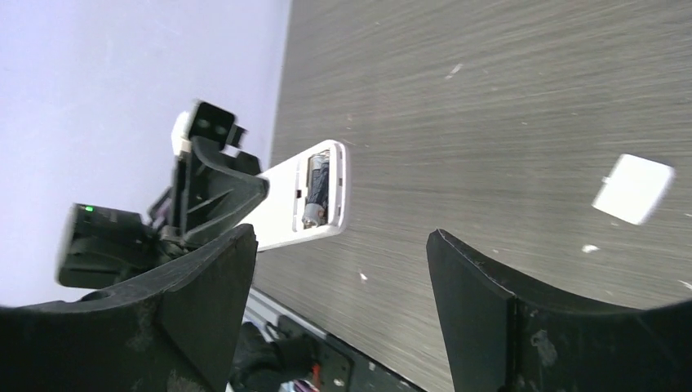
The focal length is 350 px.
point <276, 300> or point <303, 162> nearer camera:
point <303, 162>
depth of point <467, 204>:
38.7 centimeters
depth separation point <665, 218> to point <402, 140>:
20.7 centimeters
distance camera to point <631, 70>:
28.7 centimeters
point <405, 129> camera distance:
46.7 centimeters
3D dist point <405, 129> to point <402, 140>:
1.4 centimeters
